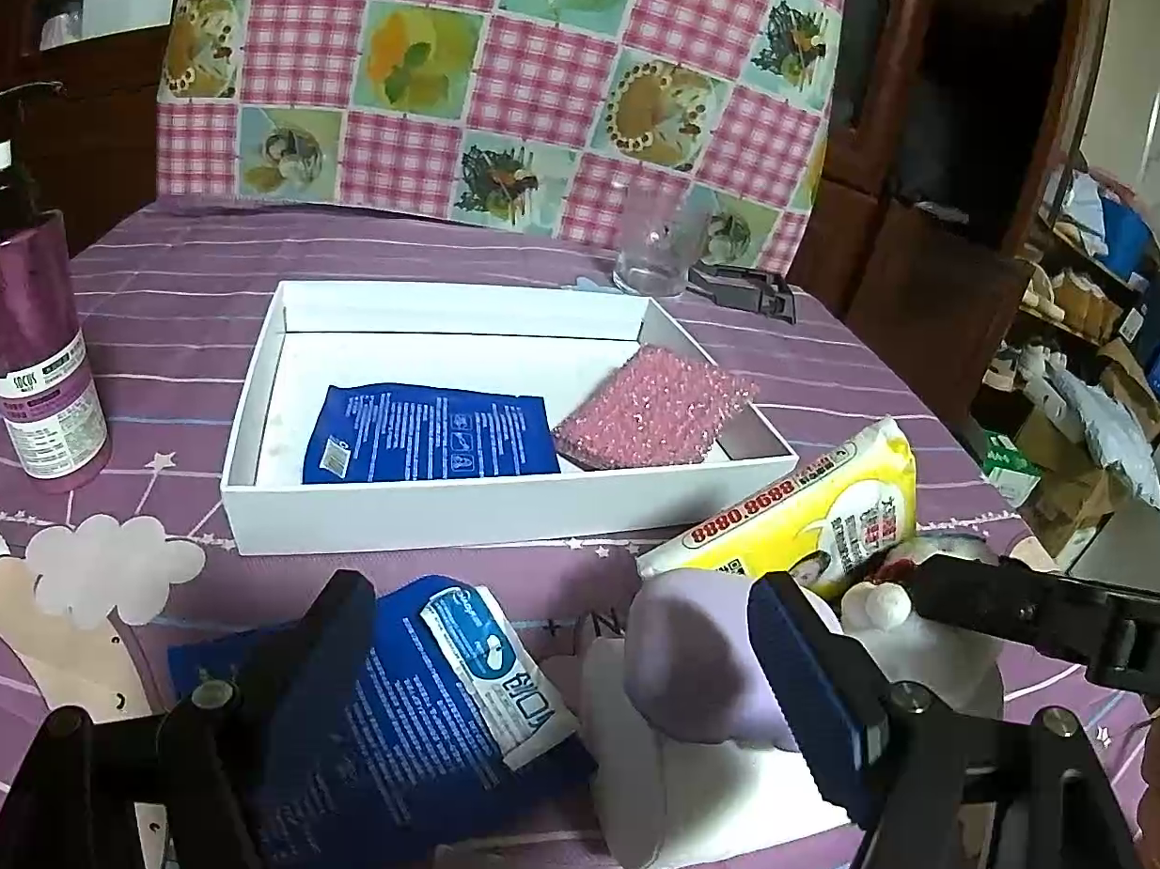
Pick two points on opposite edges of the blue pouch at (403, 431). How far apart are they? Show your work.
True size ≈ 12.8 cm
Opposite edges: (310, 435), (549, 427)
Apparent size = √((549 - 310)² + (435 - 427)²) = 239 px
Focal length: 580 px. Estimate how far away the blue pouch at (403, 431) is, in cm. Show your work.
Depth = focal length × true size / apparent size = 580 × 12.8 / 239 = 31.1 cm
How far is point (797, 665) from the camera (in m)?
0.087
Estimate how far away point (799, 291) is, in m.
0.670
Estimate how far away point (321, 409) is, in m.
0.288
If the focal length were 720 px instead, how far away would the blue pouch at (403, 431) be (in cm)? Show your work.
Depth = focal length × true size / apparent size = 720 × 12.8 / 239 = 38.6 cm
